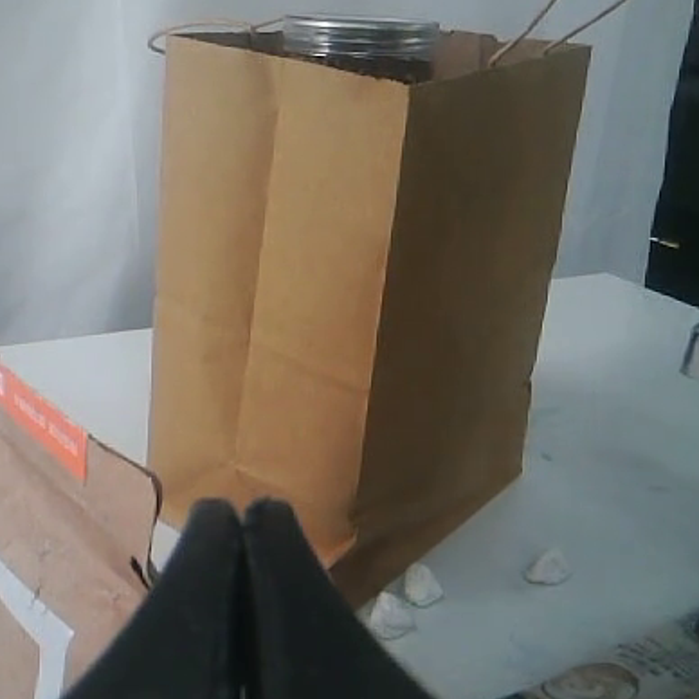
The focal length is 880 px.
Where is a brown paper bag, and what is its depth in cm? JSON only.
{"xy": [361, 222], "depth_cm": 36.2}
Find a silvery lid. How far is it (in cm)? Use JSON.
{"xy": [321, 35], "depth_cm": 39.8}
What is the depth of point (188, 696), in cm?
7.2
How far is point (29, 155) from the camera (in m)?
0.798
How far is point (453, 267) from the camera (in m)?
0.405
